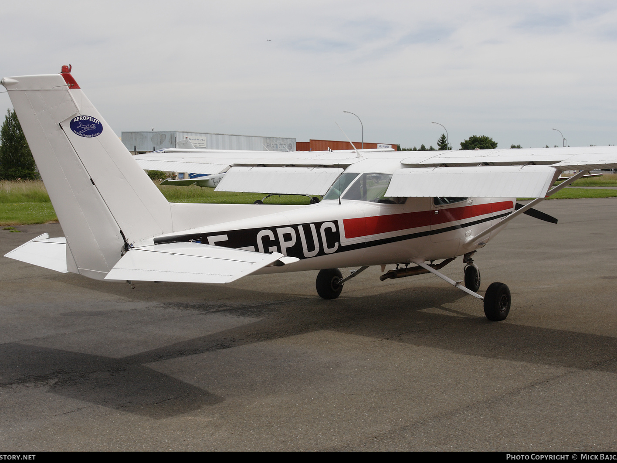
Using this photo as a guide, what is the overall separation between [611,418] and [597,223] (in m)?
19.5

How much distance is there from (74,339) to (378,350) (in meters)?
3.78

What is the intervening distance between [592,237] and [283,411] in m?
15.9

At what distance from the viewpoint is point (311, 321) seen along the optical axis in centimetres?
812

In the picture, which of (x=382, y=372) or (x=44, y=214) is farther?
(x=44, y=214)

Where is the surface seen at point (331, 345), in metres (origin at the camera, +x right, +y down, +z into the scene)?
(0.28, 1.40, 6.97)

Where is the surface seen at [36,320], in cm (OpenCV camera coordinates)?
(-383, 125, 792)

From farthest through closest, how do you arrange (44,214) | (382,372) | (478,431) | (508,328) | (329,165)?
(44,214) → (329,165) → (508,328) → (382,372) → (478,431)

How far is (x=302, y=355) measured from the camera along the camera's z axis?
21.5 ft

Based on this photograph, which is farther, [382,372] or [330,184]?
[330,184]

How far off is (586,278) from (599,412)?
715 centimetres

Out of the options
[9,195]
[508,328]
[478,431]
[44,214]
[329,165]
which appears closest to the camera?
[478,431]

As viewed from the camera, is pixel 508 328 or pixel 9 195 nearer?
pixel 508 328

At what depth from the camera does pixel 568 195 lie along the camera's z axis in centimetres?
3920

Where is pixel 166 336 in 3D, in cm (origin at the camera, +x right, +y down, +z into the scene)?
(-183, 135, 727)

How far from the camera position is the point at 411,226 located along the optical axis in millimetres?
8220

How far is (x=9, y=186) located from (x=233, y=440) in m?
29.3

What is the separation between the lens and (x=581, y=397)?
5.29m

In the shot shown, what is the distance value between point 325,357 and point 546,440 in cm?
267

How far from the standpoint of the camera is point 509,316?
8.47 m

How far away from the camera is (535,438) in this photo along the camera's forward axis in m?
4.39

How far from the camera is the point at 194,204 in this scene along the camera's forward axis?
628 cm

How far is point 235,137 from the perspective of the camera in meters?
75.4
